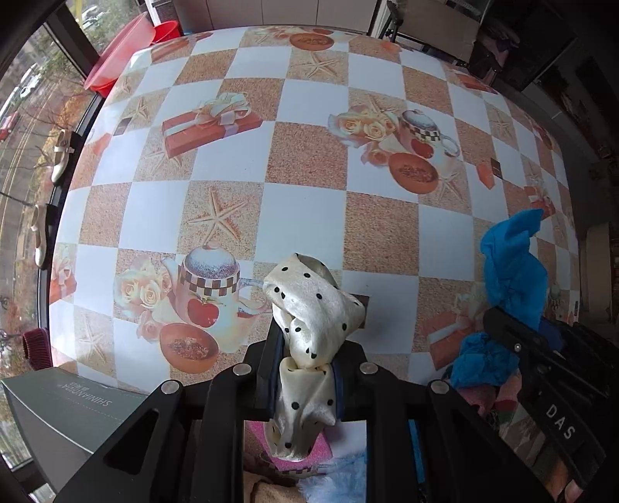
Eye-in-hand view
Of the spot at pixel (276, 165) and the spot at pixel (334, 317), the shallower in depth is the spot at pixel (334, 317).
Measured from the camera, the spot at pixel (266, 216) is 6.9 inches away.
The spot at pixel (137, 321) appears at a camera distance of 6.3 inches.
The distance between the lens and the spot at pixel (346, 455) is 6.1 inches.
